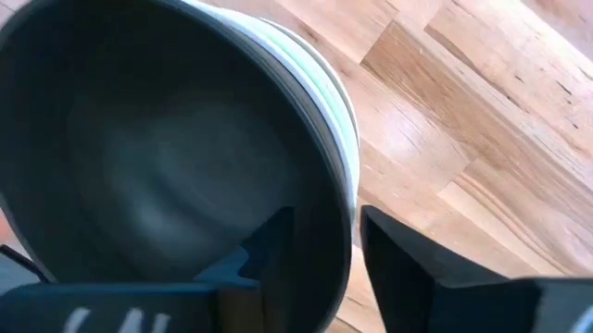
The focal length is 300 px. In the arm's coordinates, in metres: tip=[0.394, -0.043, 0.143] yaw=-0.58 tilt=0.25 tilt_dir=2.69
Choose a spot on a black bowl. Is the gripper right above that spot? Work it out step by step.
Black bowl: pixel (158, 158)
Where the gripper would land: (361, 121)
Offset right in the image ≈ -0.089 m
Offset up in the image ≈ 0.006 m, after correcting for the viewing angle (in raw pixels, the point is below the landing spot)
Image right, in the arm's axes = (cos(yaw), sin(yaw)) = (cos(-0.58), sin(-0.58)) = (0.836, -0.548)
Image up, in the arm's axes = (-sin(yaw), cos(yaw)) = (0.548, 0.836)
Move = offset right × image right + offset up × image up = -0.089 × (0.836, -0.548) + 0.006 × (0.548, 0.836) = (-0.071, 0.054) m
Target = tip + move = (0.394, -0.043) + (-0.071, 0.054) = (0.323, 0.011) m
Distance to move = √((-0.071)² + 0.054²) = 0.089 m
Lined up (within 0.02 m)? 0.089 ≥ 0.02, so no
